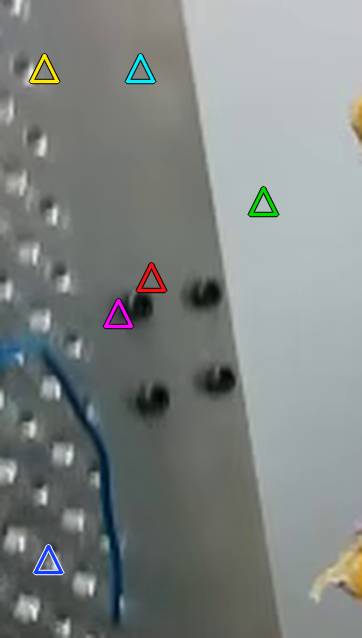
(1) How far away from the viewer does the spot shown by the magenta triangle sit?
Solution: 31.2 centimetres.
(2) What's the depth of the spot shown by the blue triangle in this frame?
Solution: 29.1 centimetres.
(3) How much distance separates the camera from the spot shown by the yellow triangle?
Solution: 30.0 centimetres.
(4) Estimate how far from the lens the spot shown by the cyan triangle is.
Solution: 32.4 centimetres.
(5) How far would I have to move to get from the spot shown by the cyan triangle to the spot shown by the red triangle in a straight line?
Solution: 6.7 centimetres.
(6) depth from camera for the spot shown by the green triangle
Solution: 77.8 centimetres.
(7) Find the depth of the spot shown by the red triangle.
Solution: 32.2 centimetres.
